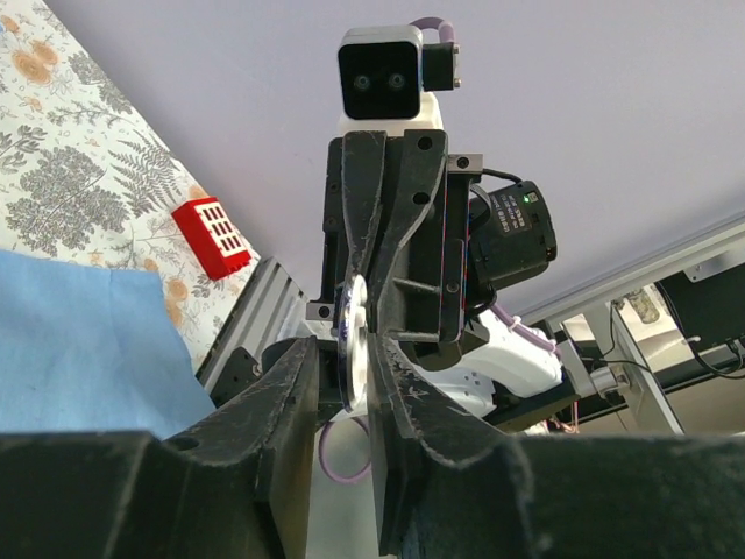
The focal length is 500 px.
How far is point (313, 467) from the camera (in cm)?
62.5
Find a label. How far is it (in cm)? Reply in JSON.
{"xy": [509, 214], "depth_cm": 30.9}
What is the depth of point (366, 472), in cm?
72.0
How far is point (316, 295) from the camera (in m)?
0.83
